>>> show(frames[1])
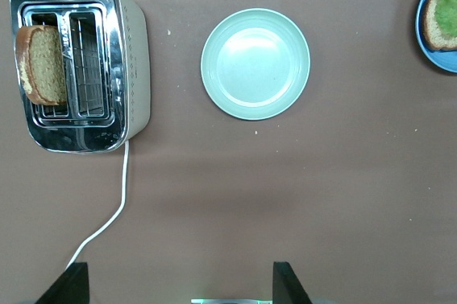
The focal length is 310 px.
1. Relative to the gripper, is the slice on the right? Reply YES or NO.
NO.
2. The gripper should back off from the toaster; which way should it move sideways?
Right.
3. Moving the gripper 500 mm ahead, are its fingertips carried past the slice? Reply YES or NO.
YES.
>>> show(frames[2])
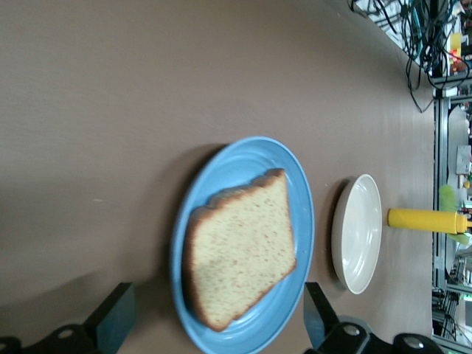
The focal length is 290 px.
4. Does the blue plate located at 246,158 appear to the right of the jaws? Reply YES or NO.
YES.
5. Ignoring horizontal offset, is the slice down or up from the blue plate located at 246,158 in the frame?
Down.
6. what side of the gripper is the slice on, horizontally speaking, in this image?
Right.
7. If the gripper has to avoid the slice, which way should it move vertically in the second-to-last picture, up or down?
Down.
